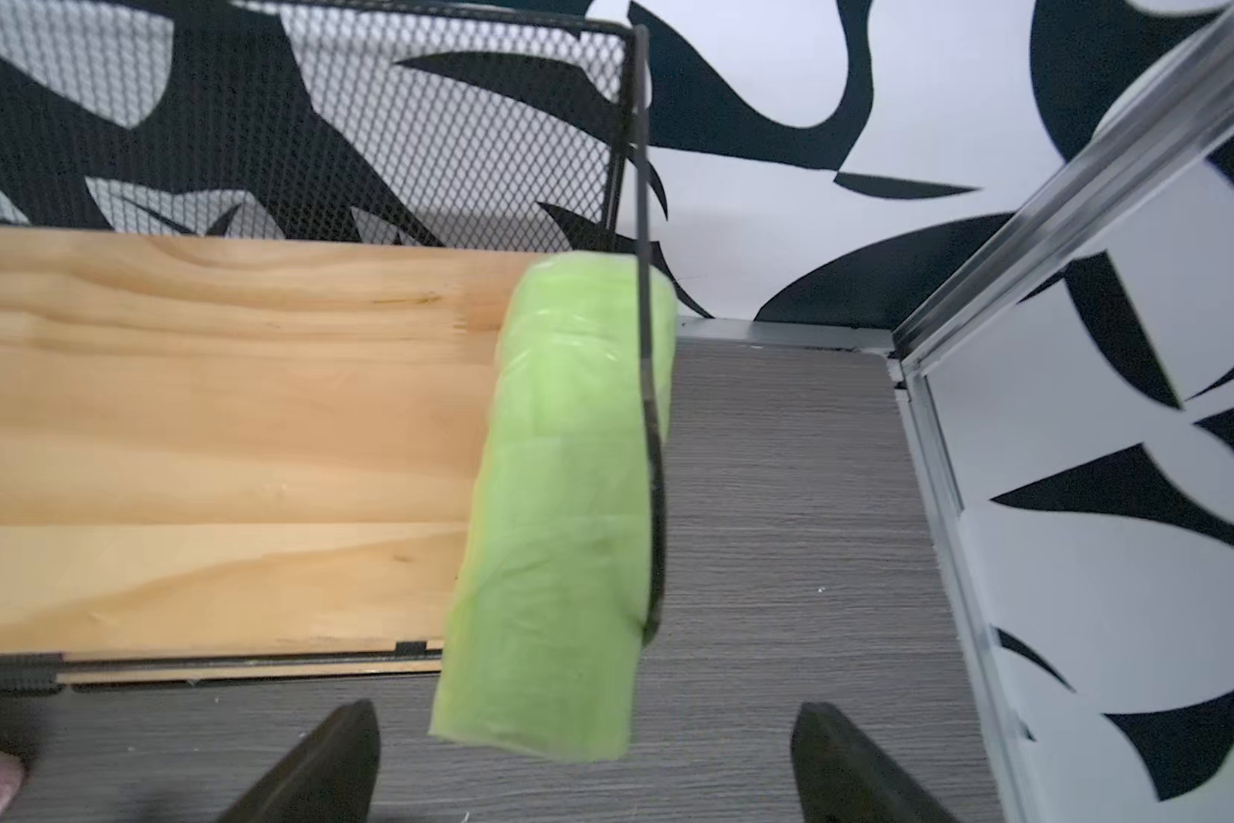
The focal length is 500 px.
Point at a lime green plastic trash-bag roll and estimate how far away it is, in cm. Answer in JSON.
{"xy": [554, 581], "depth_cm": 12.0}
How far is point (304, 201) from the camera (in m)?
0.35
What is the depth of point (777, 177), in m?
0.34
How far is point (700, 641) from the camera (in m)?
0.33
